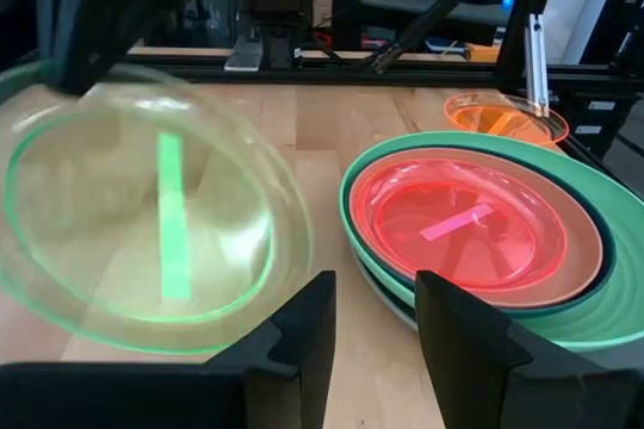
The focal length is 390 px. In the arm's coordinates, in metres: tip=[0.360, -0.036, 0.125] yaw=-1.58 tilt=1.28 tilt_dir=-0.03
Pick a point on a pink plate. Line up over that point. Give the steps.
Pink plate: at (460, 224)
Spot straight below the gripper: below the picture
Gap right in the picture ≈ 0.102 m
Gap up in the picture ≈ 0.185 m
Picture right, in the arm's axes = (cos(yaw), sin(yaw)) = (cos(-1.58), sin(-1.58)) = (-0.009, -1.000)
Picture up, in the arm's axes = (-sin(yaw), cos(yaw)) = (1.000, -0.009)
Move = gap right * picture right + gap up * picture up = 0.102 * (-0.009, -1.000) + 0.185 * (1.000, -0.009) = (0.184, -0.104) m
New position = tip + move = (0.360, -0.036) + (0.184, -0.104) = (0.544, -0.140) m
Distance to move = sqrt(0.184^2 + (-0.104)^2) = 0.211 m
Already lined up (within 0.02 m)? 0.211 >= 0.02, so no
